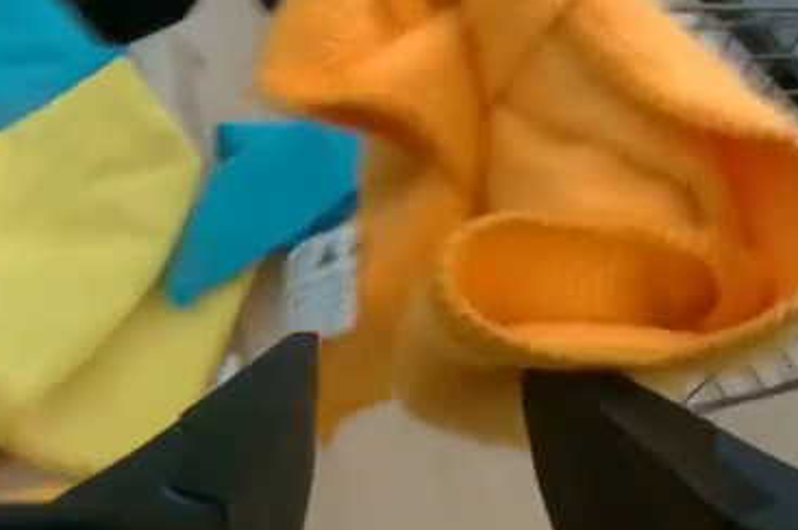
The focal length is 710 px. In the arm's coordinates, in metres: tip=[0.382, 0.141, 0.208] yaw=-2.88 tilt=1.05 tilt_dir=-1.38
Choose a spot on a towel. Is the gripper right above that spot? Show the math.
Towel: pixel (575, 213)
Where the gripper would land: (430, 357)
Error right in the image ≈ 0.017 m
Error up in the image ≈ 0.012 m
Image right, in the arm's axes = (cos(yaw), sin(yaw)) = (cos(-2.88), sin(-2.88)) = (-0.966, -0.259)
Image up, in the arm's axes = (-sin(yaw), cos(yaw)) = (0.259, -0.966)
Move = error right × image right + error up × image up = 0.017 × (-0.966, -0.259) + 0.012 × (0.259, -0.966) = (-0.013, -0.016) m
Goal = tip + move = (0.382, 0.141) + (-0.013, -0.016) = (0.369, 0.125) m
Distance to move = √((-0.013)² + (-0.016)²) = 0.021 m
Lined up (within 0.02 m)? 0.021 ≥ 0.02, so no
